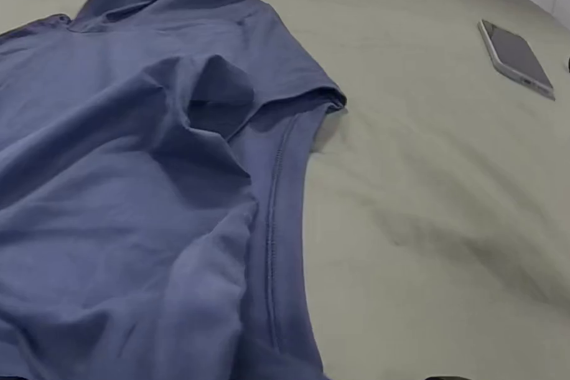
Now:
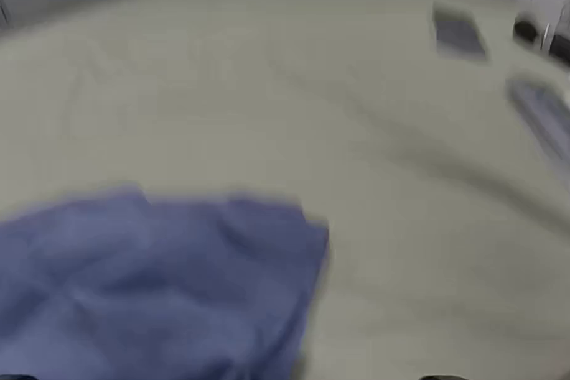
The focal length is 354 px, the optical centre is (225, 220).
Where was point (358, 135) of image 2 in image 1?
[421, 215]
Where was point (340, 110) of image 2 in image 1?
[389, 159]
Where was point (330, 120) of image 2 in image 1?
[374, 178]
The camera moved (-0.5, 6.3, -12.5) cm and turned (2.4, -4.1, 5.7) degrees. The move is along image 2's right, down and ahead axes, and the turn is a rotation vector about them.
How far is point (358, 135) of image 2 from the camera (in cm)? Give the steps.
Match in image 1: (421, 215)
Lens distortion: too large to triangulate
Depth: about 26.9 cm
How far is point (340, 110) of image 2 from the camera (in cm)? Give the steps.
Match in image 1: (389, 159)
Lens distortion: too large to triangulate
Depth: about 29.2 cm
